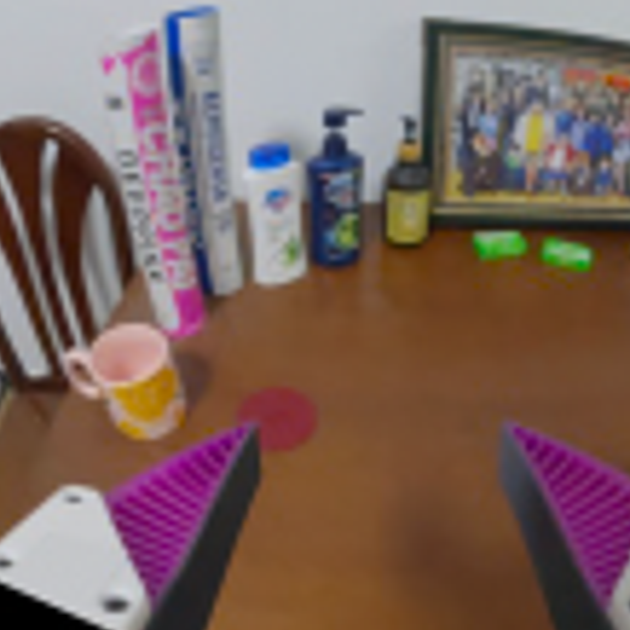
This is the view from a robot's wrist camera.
pixel [419, 106] depth (centimetres) = 81.7
the wooden chair at [26, 222] depth from viewpoint (centimetres) = 87.0
depth excess of pixel [320, 378] over pixel [598, 569] (centimetres) = 53.6
greater camera distance (pixel [332, 286], pixel [124, 499]) = pixel [332, 286]
camera proximity pixel [361, 262] vs pixel [592, 338] = pixel [592, 338]
